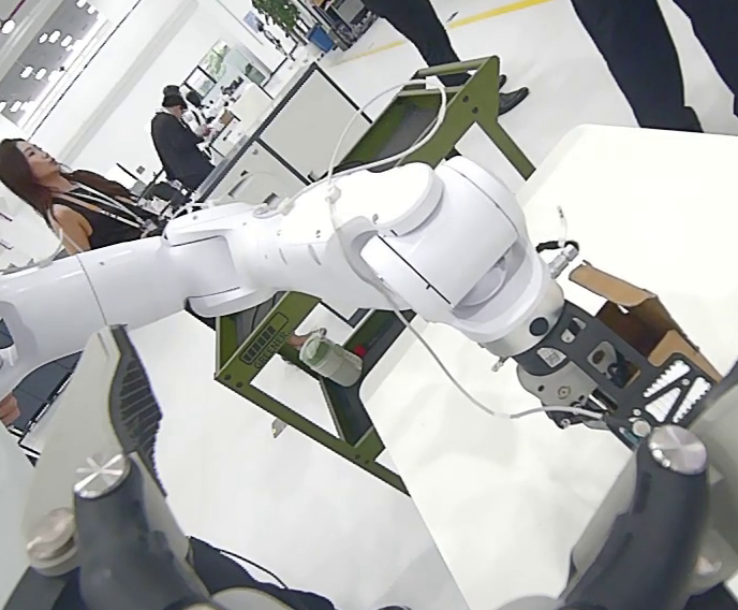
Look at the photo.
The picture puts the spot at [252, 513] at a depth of 85.4 in.
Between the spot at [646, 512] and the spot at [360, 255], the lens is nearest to the spot at [646, 512].
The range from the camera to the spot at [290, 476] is 83.6 in.
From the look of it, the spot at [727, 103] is 55.1 in from the camera.
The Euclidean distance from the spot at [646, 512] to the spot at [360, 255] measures 12.0 in.
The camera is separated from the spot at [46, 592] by 3.1 in.
